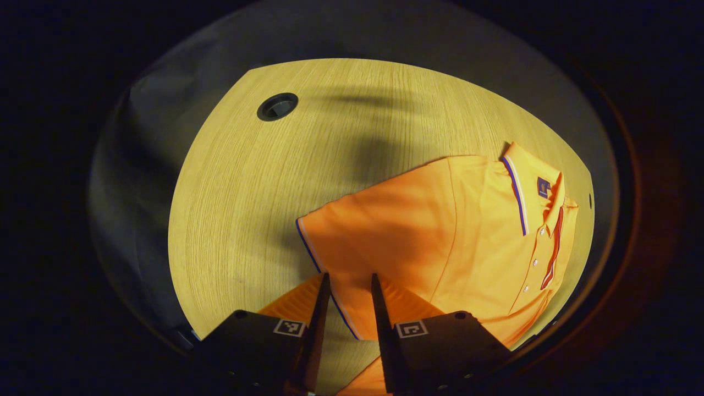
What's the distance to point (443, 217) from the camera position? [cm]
about 14.9cm
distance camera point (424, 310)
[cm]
about 8.1cm
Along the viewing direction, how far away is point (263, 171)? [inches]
about 6.5in
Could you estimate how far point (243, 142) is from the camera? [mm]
about 174mm
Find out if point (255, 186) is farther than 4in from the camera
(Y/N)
Y
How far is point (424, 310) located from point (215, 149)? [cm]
about 29.4cm
